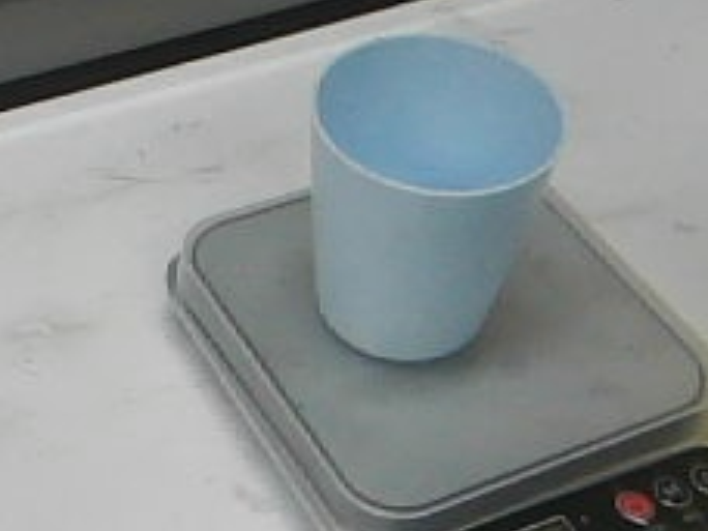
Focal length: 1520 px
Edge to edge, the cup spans 67 millimetres.
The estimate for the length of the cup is 99 millimetres.
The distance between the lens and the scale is 475 millimetres.
